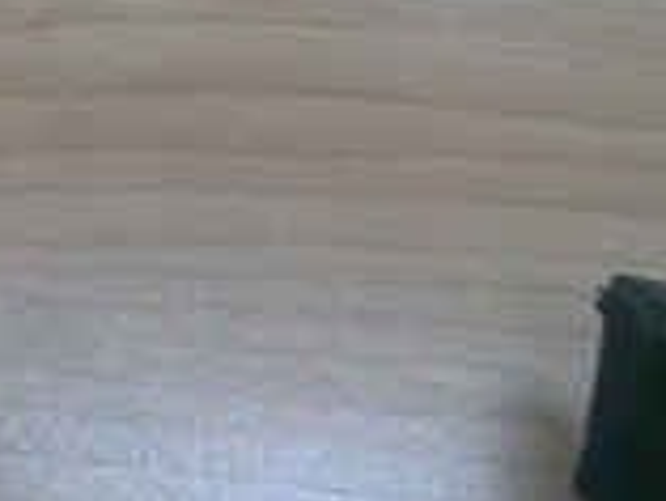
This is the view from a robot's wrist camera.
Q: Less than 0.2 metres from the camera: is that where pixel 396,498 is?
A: Yes
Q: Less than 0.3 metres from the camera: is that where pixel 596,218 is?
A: Yes
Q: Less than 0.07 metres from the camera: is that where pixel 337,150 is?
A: No
